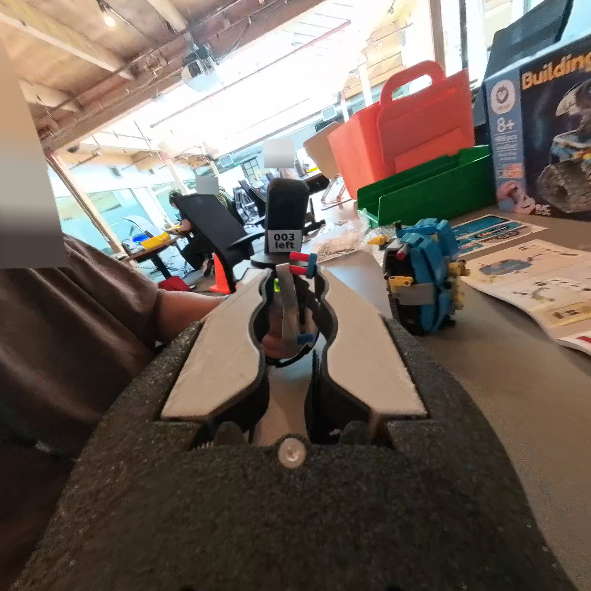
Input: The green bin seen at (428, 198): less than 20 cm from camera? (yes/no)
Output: No
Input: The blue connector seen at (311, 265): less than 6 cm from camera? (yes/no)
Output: No
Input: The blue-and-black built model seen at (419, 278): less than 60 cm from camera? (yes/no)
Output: Yes
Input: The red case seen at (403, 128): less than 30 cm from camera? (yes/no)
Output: No
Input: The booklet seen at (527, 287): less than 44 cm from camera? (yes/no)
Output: Yes
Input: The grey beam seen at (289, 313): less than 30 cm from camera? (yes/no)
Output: Yes
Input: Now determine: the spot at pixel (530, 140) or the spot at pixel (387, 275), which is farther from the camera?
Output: The spot at pixel (530, 140) lies farther out.
